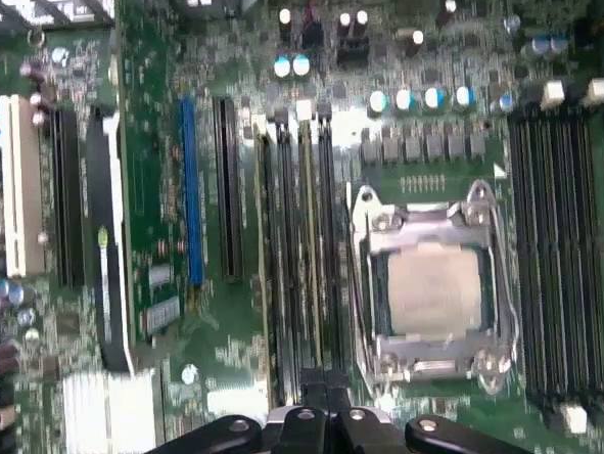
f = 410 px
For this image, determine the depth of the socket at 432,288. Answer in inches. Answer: 7.5
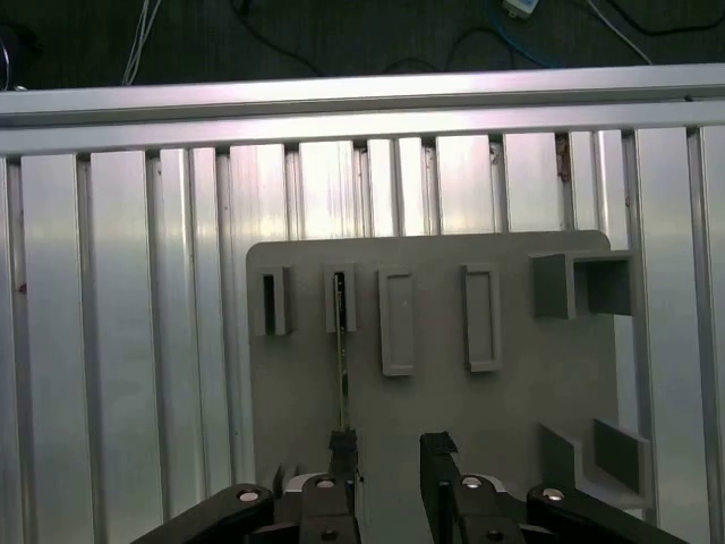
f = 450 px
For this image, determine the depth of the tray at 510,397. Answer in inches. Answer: 9.9
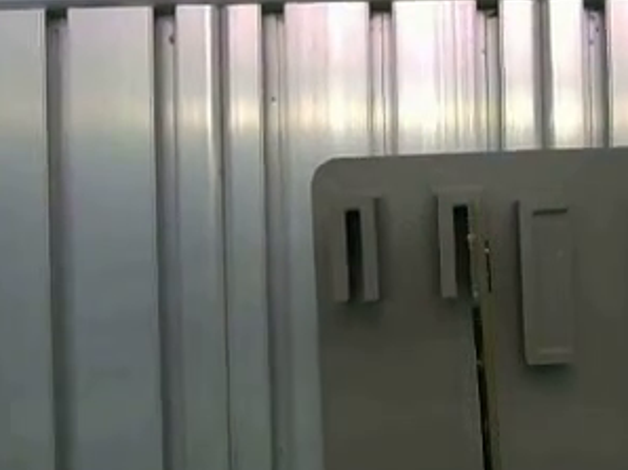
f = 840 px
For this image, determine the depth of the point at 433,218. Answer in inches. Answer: 11.6
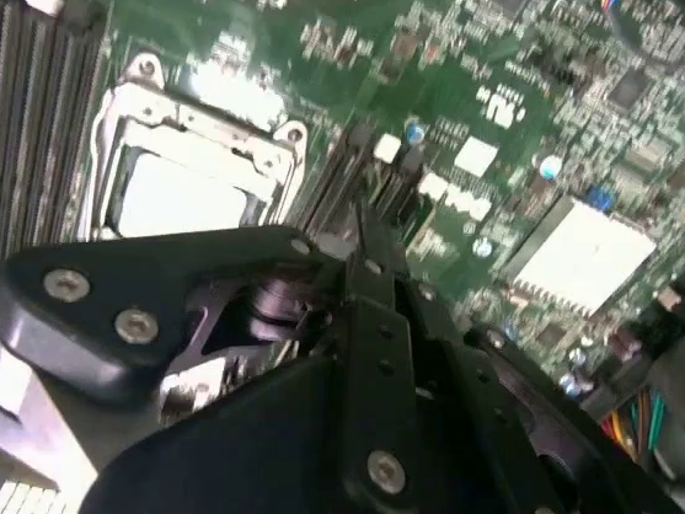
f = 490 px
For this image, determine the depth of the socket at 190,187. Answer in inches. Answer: 7.3
